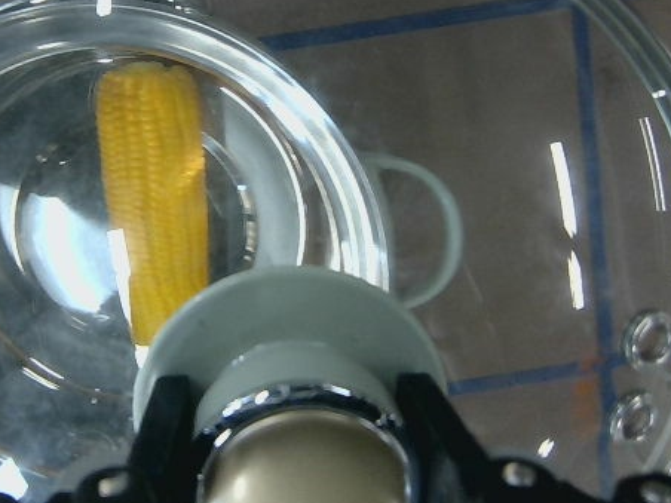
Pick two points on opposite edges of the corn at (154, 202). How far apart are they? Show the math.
True size ≈ 4.1 cm
Edge pixels: (107, 206), (205, 198)
Apparent size = √((205 − 107)² + (206 − 198)²) = 98 px
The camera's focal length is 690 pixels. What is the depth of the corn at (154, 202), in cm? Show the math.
Distance = focal length × true size / apparent size = 690 × 4.1 / 98 = 28.9 cm
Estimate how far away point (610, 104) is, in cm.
42.2
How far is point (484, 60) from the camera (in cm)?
41.5
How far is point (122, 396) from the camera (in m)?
0.274
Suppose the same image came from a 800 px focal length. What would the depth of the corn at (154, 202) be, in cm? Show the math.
Distance = focal length × true size / apparent size = 800 × 4.1 / 98 = 33.5 cm
